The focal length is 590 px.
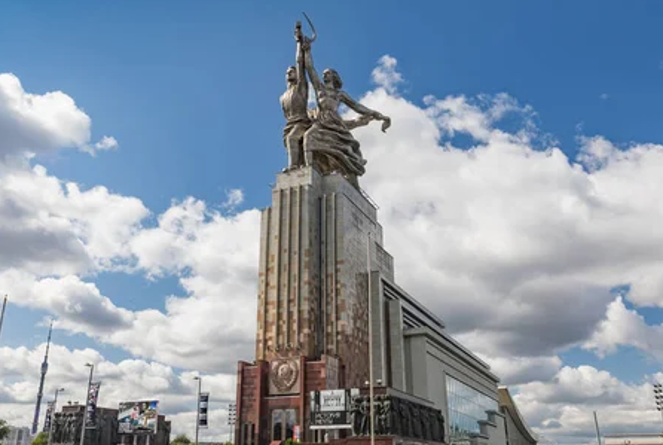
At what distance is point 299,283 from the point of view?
7225 cm

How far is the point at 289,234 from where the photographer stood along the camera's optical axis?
75286 millimetres

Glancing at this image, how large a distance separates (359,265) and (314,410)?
2570cm

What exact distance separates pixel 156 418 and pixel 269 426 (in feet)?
40.9

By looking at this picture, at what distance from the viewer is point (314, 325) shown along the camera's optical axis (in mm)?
70929

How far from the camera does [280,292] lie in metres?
72.8

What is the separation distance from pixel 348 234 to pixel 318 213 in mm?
4885

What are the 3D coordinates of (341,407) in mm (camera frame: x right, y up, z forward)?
(903, -17130, 54296)

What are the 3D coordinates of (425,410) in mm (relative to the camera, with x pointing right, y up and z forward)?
(9423, -18760, 58192)

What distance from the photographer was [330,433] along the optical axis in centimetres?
6135

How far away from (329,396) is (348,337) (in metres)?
16.3

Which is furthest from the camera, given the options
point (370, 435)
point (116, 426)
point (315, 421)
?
point (116, 426)

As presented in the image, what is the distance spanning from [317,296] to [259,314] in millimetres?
7501

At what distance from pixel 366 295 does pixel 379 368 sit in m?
9.63

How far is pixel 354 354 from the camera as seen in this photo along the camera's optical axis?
7180cm

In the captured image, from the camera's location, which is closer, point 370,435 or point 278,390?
point 370,435

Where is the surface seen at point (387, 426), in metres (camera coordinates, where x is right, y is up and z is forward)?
(4.60, -16.84, 48.12)

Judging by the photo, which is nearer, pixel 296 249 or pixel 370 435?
pixel 370 435

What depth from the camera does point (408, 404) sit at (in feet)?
176

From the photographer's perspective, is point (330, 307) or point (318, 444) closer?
point (318, 444)

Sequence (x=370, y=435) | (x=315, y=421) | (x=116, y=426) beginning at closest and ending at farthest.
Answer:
(x=370, y=435)
(x=315, y=421)
(x=116, y=426)

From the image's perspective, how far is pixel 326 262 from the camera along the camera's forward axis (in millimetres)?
74486

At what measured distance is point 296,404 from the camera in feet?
212
